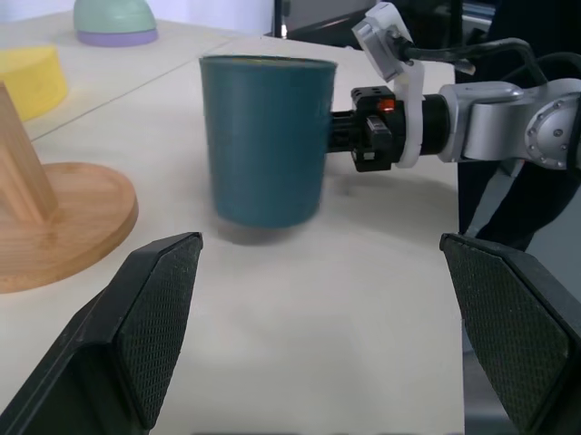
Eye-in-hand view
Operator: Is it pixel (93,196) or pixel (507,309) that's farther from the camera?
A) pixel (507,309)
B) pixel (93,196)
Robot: B
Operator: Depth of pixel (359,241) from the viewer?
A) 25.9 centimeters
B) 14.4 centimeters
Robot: A
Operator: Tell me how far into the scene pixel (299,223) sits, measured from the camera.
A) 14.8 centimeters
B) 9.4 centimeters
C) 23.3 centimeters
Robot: C
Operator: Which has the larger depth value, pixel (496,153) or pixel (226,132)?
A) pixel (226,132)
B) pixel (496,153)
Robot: B
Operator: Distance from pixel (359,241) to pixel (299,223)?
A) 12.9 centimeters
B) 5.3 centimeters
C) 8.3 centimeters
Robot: B
